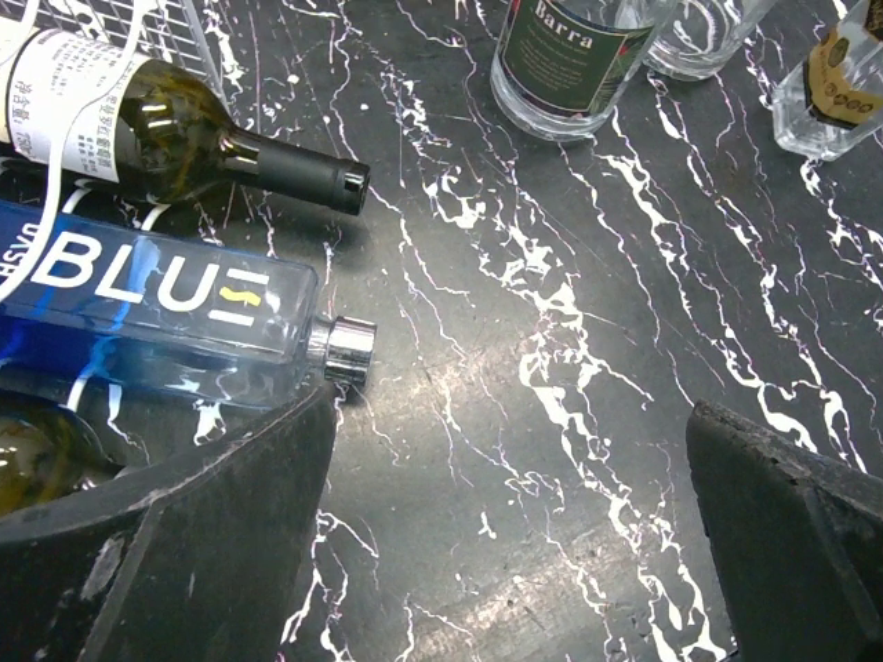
Q: If this photo were flipped top-to-bottom, on which side of centre would the blue bottle at [145, 311] be: left or right?
(a) left (b) right
A: a
Q: To get the wine bottle at [157, 141] out of the picture by the shortest sideways route, do I slide it left or right?
(a) right (b) left
A: b
Q: Seen from the wrist camera, should the robot steer its gripper left or right to retreat from the wine bottle at [157, 141]?
(a) right (b) left
A: a
Q: Scanning this image right to left, as in Arabic, would you reach the blue bottle at [145, 311] before or after the centre?
(a) after (b) before
A: a
